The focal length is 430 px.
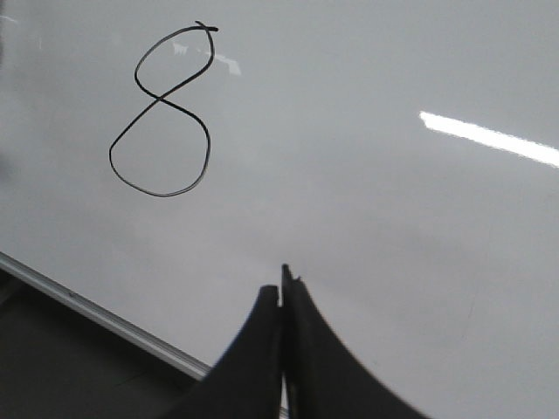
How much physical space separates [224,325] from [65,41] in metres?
0.318

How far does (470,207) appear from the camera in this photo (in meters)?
0.313

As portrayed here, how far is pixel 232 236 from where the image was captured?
1.261 feet

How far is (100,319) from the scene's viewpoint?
451mm

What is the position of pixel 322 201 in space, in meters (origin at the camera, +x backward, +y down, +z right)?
(-0.351, 0.001, 0.038)

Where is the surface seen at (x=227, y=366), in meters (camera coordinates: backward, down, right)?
(-0.076, 0.029, -0.009)

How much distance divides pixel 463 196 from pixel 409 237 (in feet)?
0.160

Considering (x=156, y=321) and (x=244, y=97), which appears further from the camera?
(x=156, y=321)

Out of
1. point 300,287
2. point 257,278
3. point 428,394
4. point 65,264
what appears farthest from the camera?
point 65,264

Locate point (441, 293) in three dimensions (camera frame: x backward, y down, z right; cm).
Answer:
(-32.3, 7.0, 12.3)

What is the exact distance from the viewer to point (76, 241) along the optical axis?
456 mm

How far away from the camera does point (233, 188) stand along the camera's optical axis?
1.246ft

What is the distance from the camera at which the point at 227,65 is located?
0.372 metres

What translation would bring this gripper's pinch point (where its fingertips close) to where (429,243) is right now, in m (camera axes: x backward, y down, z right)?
(-0.208, 0.001, 0.111)

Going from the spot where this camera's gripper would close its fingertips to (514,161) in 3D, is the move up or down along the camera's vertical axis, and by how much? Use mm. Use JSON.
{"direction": "up", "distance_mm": 59}

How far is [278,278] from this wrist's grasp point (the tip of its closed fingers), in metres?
0.257

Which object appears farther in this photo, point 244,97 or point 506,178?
point 244,97

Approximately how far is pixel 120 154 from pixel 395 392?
1.066 feet

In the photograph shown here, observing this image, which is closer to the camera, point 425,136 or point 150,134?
point 425,136

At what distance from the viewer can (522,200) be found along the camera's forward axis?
300 millimetres

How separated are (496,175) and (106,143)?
0.346 meters

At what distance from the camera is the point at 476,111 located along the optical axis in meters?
0.306

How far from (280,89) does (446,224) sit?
0.553 feet

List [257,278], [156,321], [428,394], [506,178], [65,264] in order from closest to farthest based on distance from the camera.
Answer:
[506,178]
[428,394]
[257,278]
[156,321]
[65,264]

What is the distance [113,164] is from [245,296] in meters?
0.185

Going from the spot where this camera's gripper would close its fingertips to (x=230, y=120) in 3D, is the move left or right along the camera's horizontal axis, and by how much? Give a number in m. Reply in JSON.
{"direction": "left", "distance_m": 0.044}

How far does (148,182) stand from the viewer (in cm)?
41.3
